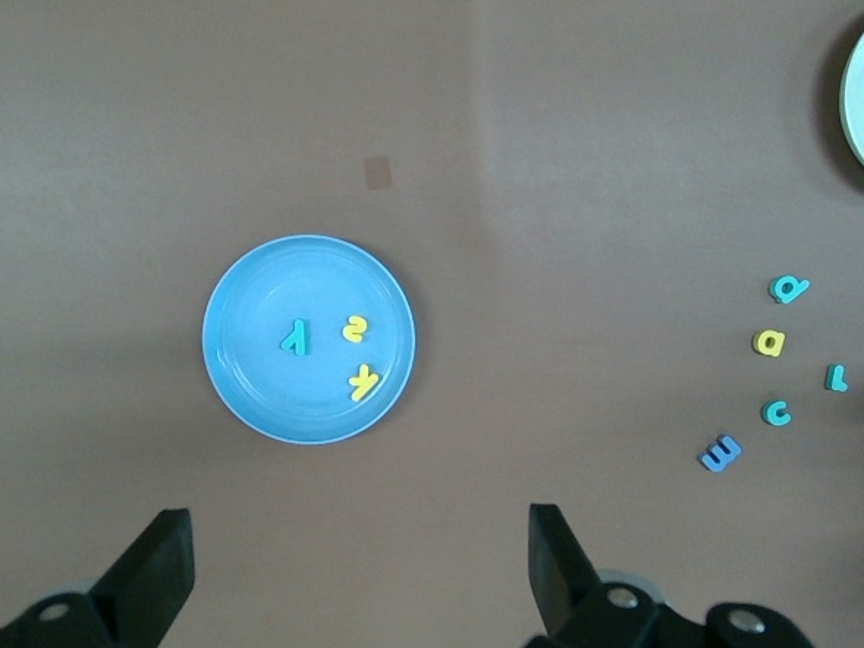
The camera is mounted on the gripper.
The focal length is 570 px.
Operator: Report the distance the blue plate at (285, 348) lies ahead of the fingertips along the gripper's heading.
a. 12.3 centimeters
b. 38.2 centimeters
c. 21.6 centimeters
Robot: b.
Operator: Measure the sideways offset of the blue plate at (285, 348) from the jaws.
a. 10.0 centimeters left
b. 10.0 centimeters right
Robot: a.
